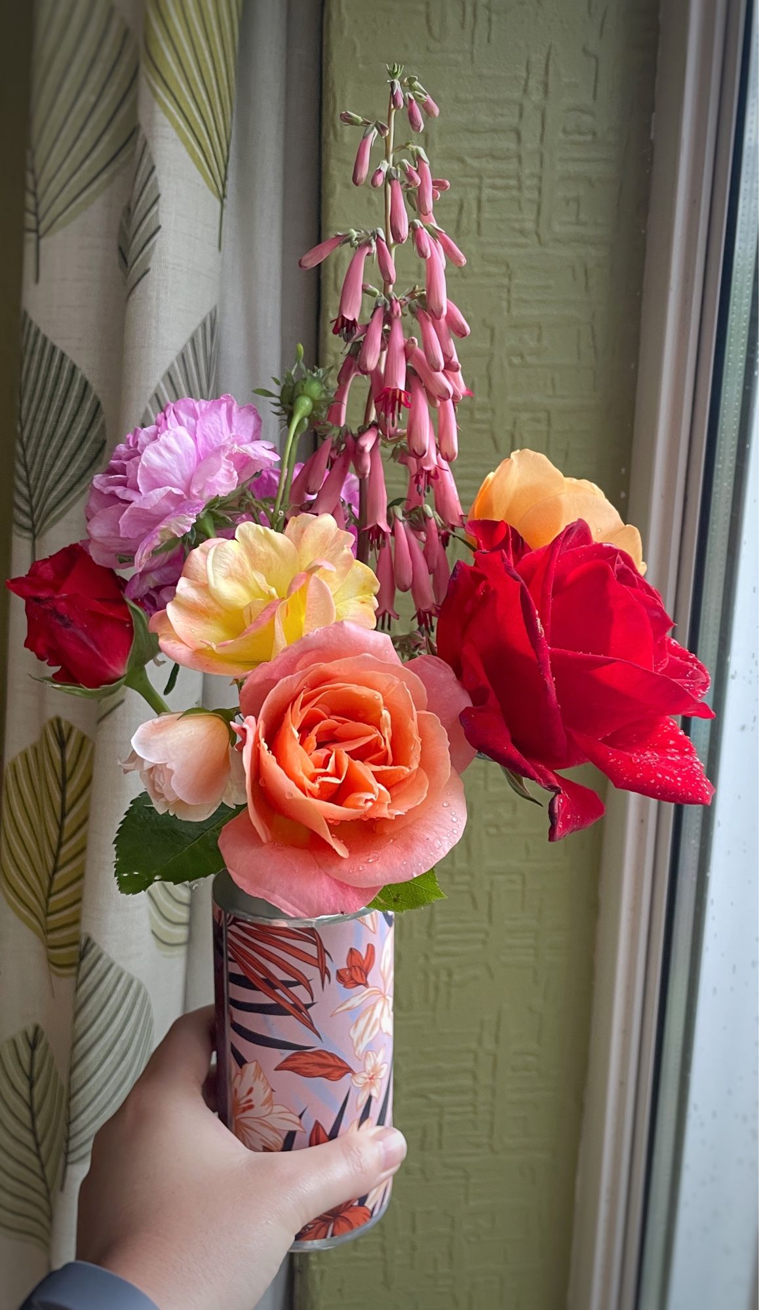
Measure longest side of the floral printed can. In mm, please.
~130 millimeters.

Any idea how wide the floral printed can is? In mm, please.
~68 millimeters.

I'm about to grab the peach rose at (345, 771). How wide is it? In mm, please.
~89 millimeters.

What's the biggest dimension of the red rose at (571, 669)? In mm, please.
~114 millimeters.

